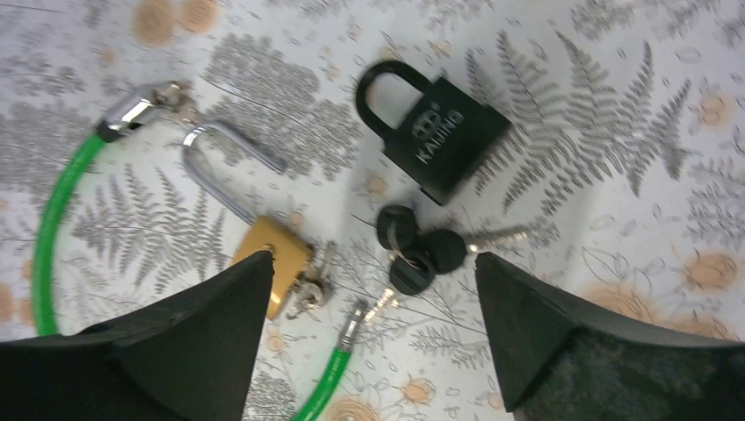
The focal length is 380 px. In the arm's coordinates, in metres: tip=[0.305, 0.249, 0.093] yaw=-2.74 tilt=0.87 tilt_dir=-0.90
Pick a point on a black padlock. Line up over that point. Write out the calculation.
Black padlock: at (445, 135)
Spot straight below the gripper: (415, 240)
Offset right in the image: about 0.020 m
Offset up in the image: about 0.057 m
Image right, in the arm's axes = (cos(yaw), sin(yaw)) = (cos(-2.74), sin(-2.74)) = (-0.920, -0.391)
Image up, in the arm's axes = (-sin(yaw), cos(yaw)) = (0.391, -0.920)
Move = offset right * image right + offset up * image up = 0.020 * (-0.920, -0.391) + 0.057 * (0.391, -0.920) = (0.004, -0.060) m
Target = tip + move = (0.305, 0.249) + (0.004, -0.060) = (0.309, 0.189) m
Length of the move = sqrt(0.004^2 + (-0.060)^2) = 0.060 m
Lined up before the move (within 0.02 m)? 0.060 >= 0.02, so no
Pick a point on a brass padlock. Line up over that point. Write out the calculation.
Brass padlock: at (270, 237)
Spot straight below the gripper: (415, 240)
Offset right in the image: about -0.094 m
Offset up in the image: about -0.001 m
Image right, in the arm's axes = (cos(yaw), sin(yaw)) = (cos(-2.74), sin(-2.74)) = (-0.920, -0.391)
Image up, in the arm's axes = (-sin(yaw), cos(yaw)) = (0.391, -0.920)
Move = offset right * image right + offset up * image up = -0.094 * (-0.920, -0.391) + (-0.001) * (0.391, -0.920) = (0.086, 0.038) m
Target = tip + move = (0.305, 0.249) + (0.086, 0.038) = (0.391, 0.287) m
Length of the move = sqrt(0.086^2 + 0.038^2) = 0.094 m
Lined up before the move (within 0.02 m)? 0.094 >= 0.02, so no
